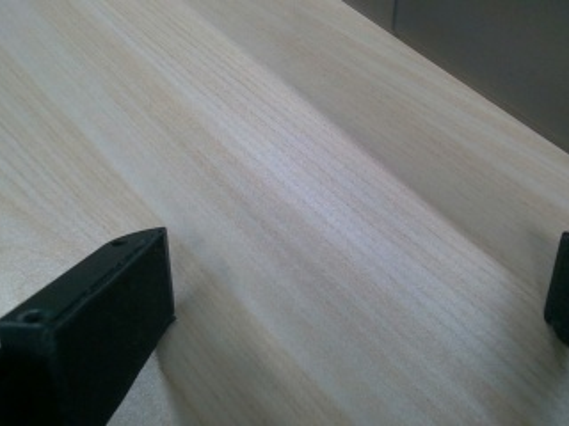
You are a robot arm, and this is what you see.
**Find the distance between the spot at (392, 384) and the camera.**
roughly 8.6 cm

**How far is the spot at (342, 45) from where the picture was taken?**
roughly 13.8 cm

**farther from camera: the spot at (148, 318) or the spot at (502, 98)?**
the spot at (502, 98)

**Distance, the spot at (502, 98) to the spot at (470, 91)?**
roughly 1.1 cm

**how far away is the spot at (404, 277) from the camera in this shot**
roughly 9.7 cm

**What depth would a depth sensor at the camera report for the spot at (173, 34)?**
roughly 14.8 cm

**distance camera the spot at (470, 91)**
roughly 12.3 cm

